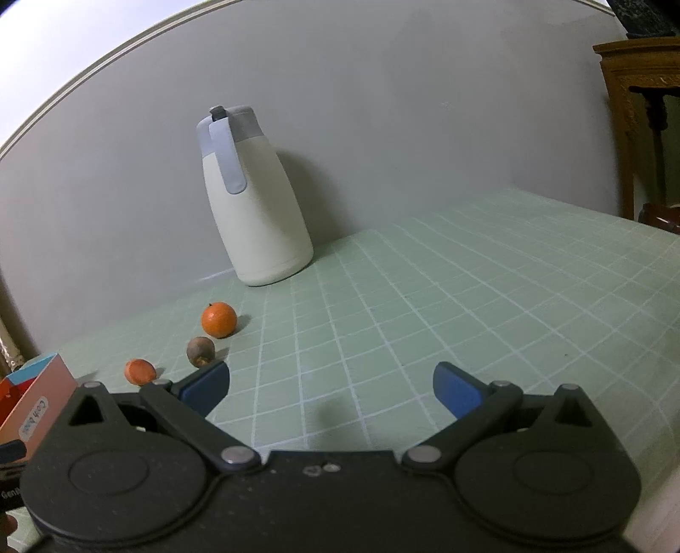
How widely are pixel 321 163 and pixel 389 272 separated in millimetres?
272

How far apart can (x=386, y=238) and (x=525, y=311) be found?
29.1 centimetres

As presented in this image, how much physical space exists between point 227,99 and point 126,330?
1.489 ft

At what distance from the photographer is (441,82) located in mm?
487

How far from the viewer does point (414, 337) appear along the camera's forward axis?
0.241 metres

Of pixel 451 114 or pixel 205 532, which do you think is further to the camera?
pixel 451 114

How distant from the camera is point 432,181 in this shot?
55.5 centimetres

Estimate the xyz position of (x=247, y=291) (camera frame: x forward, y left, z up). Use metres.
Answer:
(0.460, 0.125, -0.004)

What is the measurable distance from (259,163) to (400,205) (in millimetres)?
281

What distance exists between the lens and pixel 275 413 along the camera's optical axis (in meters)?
0.209

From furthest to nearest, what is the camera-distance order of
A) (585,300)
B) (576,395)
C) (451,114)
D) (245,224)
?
(451,114) → (245,224) → (585,300) → (576,395)

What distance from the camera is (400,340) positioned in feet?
0.794

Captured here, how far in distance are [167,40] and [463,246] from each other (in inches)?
25.39

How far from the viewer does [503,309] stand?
8.96 inches

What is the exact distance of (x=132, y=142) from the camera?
1.546 feet

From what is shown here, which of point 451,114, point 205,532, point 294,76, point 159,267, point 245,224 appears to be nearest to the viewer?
point 205,532

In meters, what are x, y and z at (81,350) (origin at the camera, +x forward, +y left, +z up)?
(0.469, 0.493, -0.122)

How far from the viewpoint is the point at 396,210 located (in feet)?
1.861

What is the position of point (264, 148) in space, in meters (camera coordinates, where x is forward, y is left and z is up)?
(0.409, 0.095, 0.198)

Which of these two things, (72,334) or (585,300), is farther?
(72,334)

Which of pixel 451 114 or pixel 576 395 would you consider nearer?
pixel 576 395

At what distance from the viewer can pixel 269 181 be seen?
16.24 inches

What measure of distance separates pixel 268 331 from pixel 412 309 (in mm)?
150
